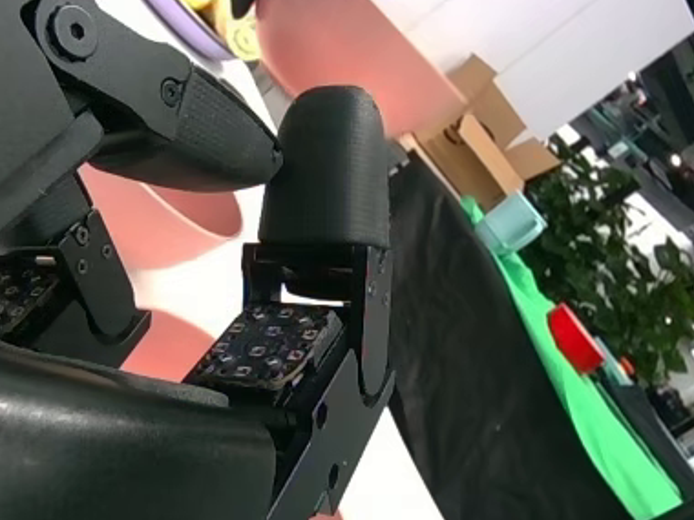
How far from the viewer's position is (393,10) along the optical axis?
2.140 m

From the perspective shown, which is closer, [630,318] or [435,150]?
[435,150]

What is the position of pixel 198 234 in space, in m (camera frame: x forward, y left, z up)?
(0.330, 0.069, 0.012)

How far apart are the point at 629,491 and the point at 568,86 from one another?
1865mm

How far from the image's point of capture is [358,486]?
0.461m

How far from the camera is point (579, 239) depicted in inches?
145.88

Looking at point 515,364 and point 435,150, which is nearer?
point 515,364

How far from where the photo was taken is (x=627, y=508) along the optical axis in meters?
0.800

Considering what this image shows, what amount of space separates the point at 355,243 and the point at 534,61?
238.3cm

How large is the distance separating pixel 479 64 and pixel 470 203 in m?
1.104

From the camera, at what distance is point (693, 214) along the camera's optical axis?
182.65 inches

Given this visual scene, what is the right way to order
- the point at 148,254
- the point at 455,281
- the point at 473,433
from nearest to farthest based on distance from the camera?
the point at 148,254, the point at 473,433, the point at 455,281

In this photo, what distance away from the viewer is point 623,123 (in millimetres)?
4447

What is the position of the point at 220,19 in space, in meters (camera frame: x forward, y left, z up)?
(0.753, 0.135, 0.255)

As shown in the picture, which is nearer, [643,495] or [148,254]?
[148,254]

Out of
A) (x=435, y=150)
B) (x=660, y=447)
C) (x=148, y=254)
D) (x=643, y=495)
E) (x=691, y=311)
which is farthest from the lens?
(x=691, y=311)

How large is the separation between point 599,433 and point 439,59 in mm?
1605

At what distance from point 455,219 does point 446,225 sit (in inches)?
0.63

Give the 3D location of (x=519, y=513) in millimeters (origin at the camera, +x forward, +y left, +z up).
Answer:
(858, -201, -298)

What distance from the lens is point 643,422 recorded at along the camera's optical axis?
47.17 inches

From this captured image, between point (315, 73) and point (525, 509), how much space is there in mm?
682

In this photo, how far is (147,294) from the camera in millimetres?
369

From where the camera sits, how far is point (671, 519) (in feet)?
2.472
